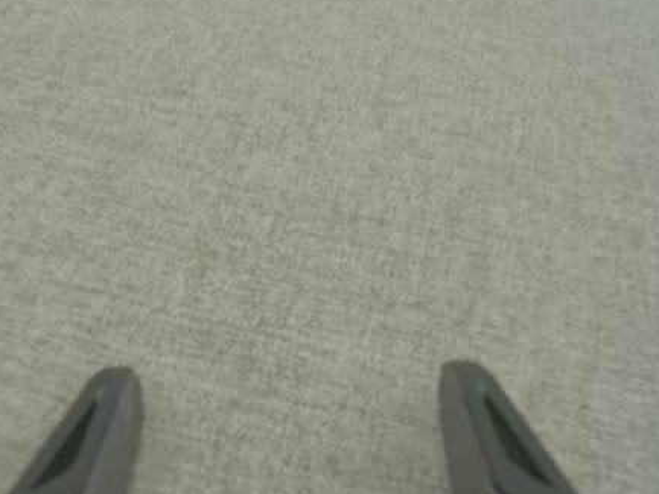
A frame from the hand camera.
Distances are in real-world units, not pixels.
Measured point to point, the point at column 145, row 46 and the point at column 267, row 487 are 114 mm apart.
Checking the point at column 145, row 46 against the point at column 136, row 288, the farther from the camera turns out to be the point at column 145, row 46.
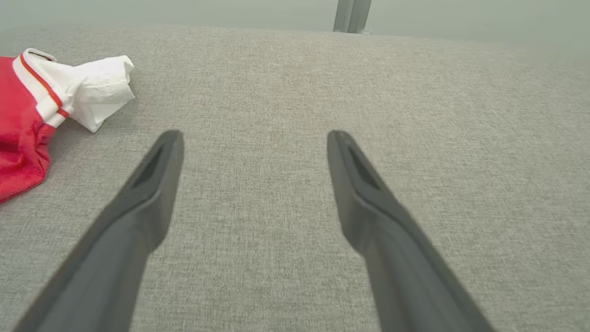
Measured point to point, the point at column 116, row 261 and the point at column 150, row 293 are 121 mm apart.
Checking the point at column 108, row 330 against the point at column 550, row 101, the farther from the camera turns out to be the point at column 550, row 101.
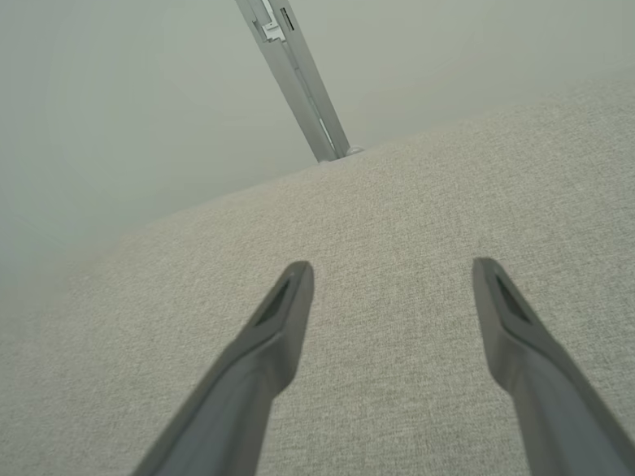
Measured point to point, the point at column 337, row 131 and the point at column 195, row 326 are 556 mm apart.
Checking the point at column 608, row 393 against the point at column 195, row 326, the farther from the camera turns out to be the point at column 195, row 326.
